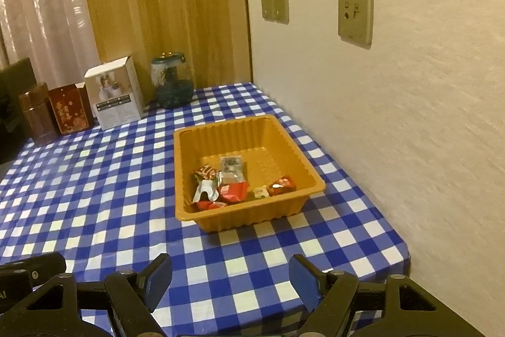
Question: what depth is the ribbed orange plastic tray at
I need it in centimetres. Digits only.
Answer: 55.9

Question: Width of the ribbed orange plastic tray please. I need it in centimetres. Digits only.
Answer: 21.3

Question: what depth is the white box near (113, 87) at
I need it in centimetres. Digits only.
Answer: 70.2

